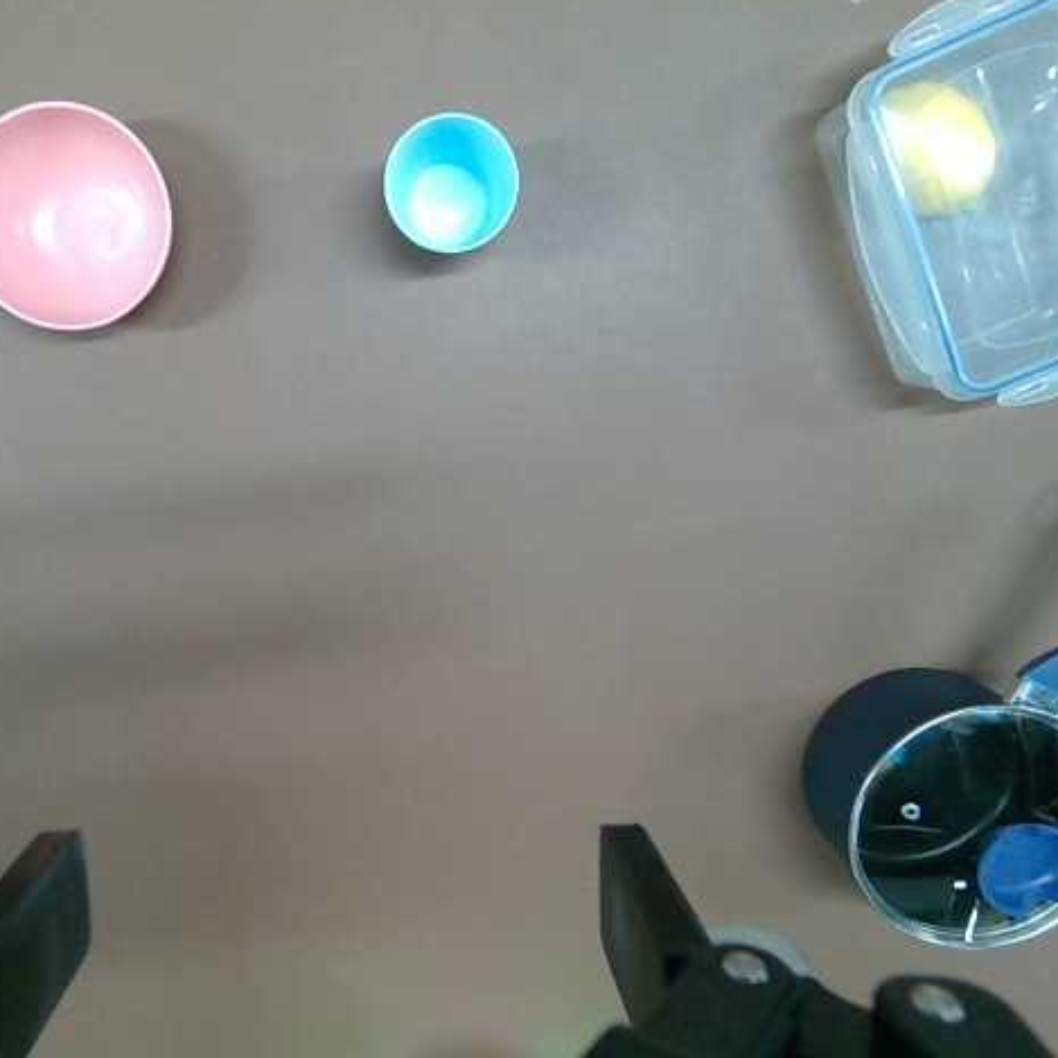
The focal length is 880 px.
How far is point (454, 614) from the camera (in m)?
0.628
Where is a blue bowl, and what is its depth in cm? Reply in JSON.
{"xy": [452, 172], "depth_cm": 56.8}
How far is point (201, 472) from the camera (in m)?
0.612
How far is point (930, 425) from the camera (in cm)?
59.8
